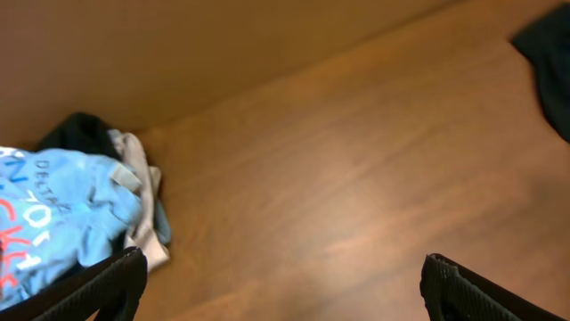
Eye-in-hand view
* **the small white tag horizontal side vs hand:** left
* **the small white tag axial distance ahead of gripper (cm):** 30.5
